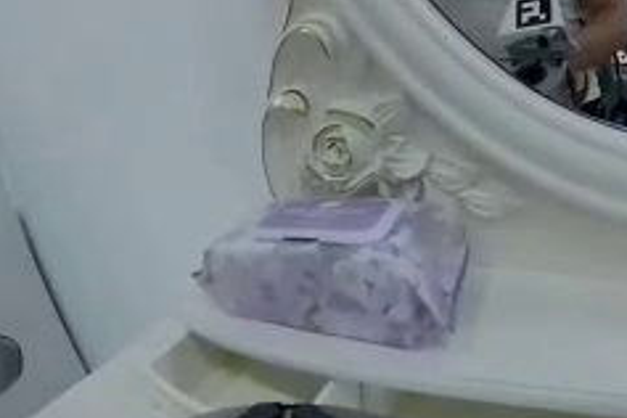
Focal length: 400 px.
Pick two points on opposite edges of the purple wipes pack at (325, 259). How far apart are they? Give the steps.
True size ≈ 15.7 cm
Edge pixels: (219, 240), (461, 284)
Apparent size = √((461 - 219)² + (284 - 240)²) = 246 px
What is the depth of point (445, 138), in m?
0.269
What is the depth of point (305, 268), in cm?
23.5
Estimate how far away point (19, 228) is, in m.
0.893
